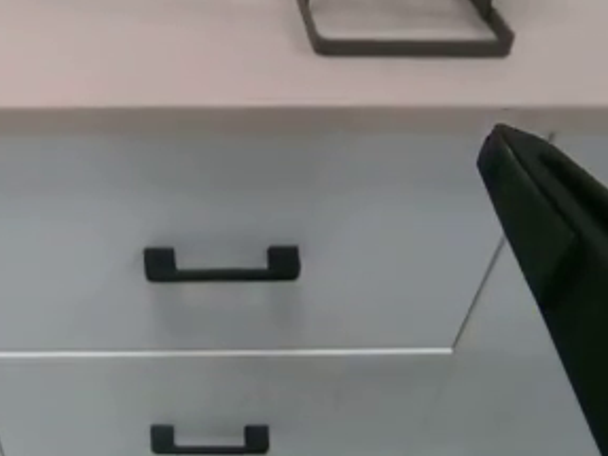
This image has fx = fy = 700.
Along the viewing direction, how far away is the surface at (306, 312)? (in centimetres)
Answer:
Approx. 50.0cm.
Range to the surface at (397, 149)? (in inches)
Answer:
Approx. 15.8in.
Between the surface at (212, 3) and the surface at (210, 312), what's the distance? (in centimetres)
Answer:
Approx. 21.2cm.
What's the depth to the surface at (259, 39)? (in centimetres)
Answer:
Approx. 38.1cm.
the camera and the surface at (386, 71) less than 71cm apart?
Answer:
Yes.
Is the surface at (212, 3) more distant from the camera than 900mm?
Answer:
No.
